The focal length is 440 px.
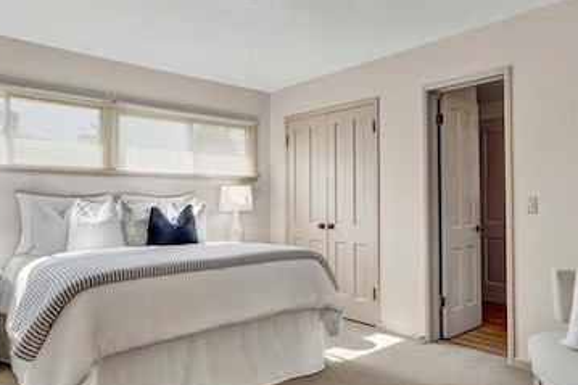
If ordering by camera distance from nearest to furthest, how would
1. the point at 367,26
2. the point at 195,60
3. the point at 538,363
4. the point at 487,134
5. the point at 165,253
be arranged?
the point at 538,363
the point at 165,253
the point at 367,26
the point at 195,60
the point at 487,134

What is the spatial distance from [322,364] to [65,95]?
292 cm

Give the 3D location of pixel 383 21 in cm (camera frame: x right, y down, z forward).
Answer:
(68, -121, 322)

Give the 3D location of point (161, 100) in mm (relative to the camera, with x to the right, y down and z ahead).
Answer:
(-1223, -875, 4265)

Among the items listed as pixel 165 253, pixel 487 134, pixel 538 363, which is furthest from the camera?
pixel 487 134

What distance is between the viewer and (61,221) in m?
3.29

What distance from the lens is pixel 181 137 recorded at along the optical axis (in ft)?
14.4

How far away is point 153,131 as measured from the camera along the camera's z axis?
4.18 meters

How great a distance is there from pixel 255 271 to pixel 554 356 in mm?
1595

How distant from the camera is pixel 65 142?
3.63m

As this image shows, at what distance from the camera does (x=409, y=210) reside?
376 cm

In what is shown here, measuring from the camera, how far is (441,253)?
3.72m

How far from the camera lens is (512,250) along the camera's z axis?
310cm

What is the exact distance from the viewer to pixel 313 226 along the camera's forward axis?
15.2ft

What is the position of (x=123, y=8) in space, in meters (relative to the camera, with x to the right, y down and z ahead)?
(-1.09, -1.21, 2.95)

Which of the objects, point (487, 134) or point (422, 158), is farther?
point (487, 134)

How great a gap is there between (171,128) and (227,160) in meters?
0.72

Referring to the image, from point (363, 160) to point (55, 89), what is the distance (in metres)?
2.71

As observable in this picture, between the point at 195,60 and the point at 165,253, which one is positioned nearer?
the point at 165,253

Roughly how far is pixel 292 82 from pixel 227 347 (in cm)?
306

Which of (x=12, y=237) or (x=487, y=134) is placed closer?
(x=12, y=237)

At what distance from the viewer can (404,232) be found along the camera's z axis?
379 centimetres

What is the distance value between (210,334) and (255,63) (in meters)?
2.56
